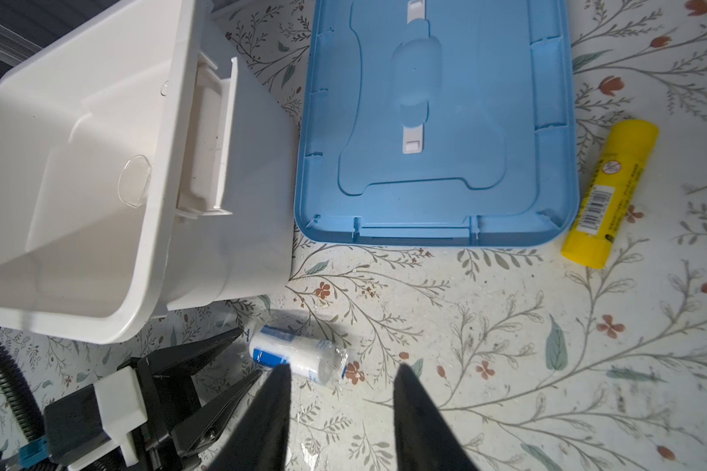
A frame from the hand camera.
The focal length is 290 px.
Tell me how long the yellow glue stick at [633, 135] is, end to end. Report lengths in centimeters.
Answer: Around 9.8 centimeters.
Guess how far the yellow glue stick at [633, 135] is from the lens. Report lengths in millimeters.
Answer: Around 196 millimeters.
